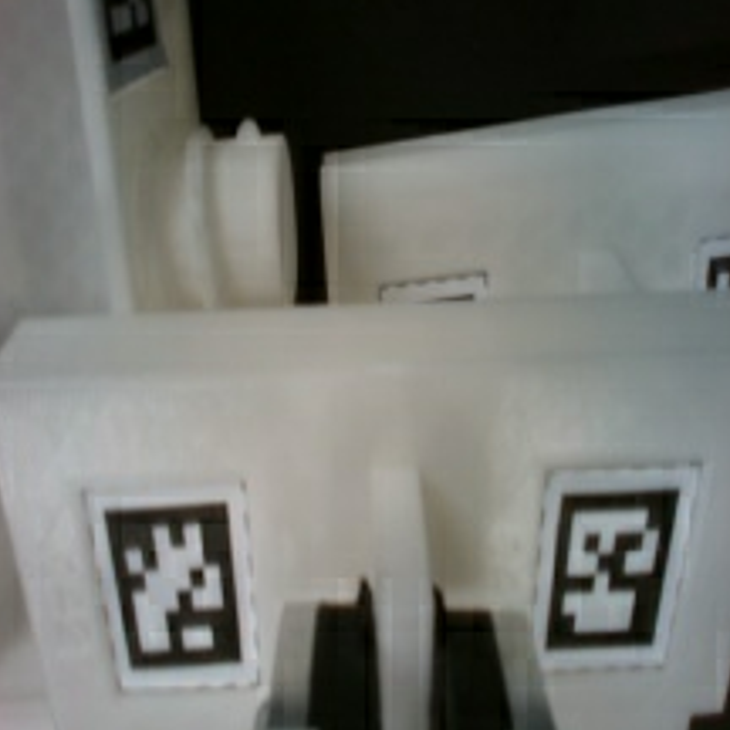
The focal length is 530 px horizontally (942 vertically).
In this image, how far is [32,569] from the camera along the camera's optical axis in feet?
0.258

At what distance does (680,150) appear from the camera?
0.119 meters

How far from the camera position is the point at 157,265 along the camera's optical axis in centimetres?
9.7

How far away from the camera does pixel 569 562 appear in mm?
79

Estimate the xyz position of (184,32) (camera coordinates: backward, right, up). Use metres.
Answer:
(-0.123, -0.041, 0.043)

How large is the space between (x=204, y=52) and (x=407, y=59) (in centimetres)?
4.8

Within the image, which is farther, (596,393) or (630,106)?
(630,106)

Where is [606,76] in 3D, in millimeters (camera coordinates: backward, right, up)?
(-127, 58, 39)

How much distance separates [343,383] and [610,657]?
0.162ft

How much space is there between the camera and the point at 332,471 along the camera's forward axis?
0.246ft

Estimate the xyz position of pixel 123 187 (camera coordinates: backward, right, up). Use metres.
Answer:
(-0.091, -0.041, 0.017)

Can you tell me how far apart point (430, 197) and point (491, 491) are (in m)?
0.057

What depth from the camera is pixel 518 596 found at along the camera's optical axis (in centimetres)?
8.1

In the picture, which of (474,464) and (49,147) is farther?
(49,147)

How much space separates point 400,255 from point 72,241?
0.084 metres

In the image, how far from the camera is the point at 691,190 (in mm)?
121

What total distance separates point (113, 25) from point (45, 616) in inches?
2.14

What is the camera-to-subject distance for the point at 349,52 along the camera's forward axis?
12.7cm

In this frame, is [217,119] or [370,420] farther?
[217,119]

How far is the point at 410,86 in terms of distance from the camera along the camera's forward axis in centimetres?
12.9
